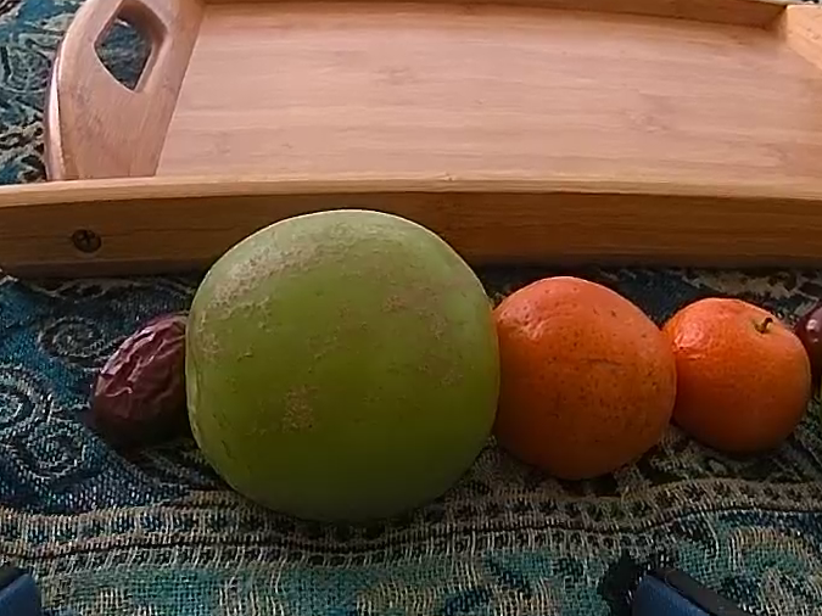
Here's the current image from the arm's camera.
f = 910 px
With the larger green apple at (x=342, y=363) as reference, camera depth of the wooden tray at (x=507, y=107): farther.
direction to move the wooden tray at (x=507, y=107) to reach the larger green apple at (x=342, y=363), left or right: left
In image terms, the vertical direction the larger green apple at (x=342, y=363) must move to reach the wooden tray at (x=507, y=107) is up.
